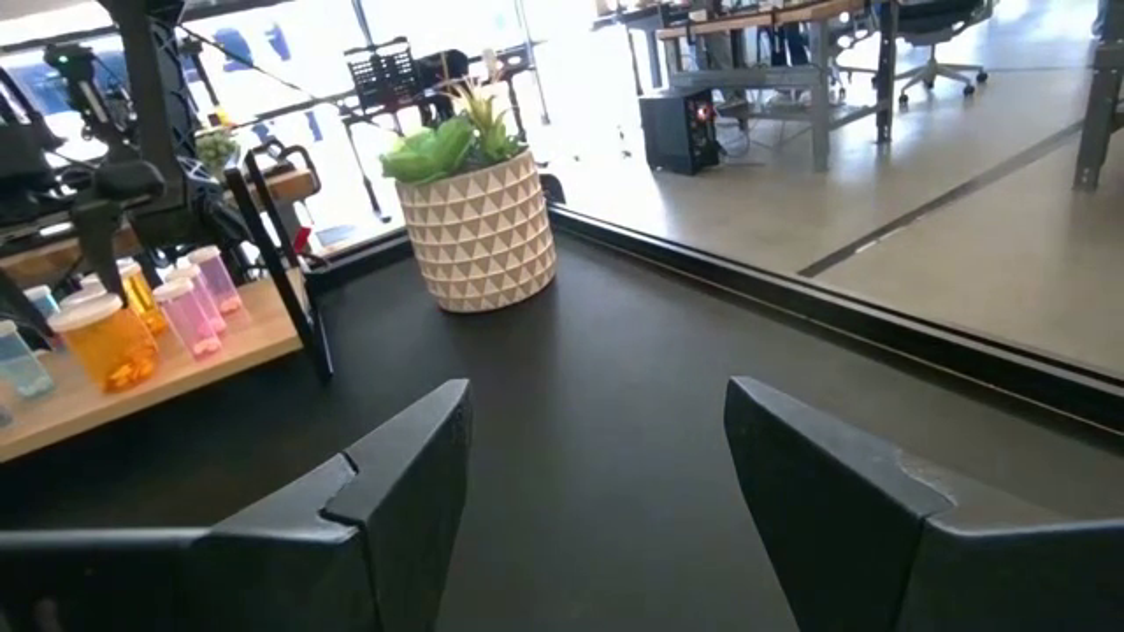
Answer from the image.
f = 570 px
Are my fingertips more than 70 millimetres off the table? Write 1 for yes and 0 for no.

1

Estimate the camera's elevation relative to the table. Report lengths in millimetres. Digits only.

222

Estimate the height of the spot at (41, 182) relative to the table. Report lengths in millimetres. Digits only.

201

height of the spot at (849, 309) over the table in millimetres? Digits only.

17

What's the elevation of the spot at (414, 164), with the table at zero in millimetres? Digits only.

142

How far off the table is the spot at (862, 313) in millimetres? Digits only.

17

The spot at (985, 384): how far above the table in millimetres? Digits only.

0

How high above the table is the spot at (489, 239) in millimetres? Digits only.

69

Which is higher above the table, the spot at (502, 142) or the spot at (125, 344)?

spot at (502, 142)

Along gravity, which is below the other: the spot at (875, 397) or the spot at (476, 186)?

spot at (875, 397)

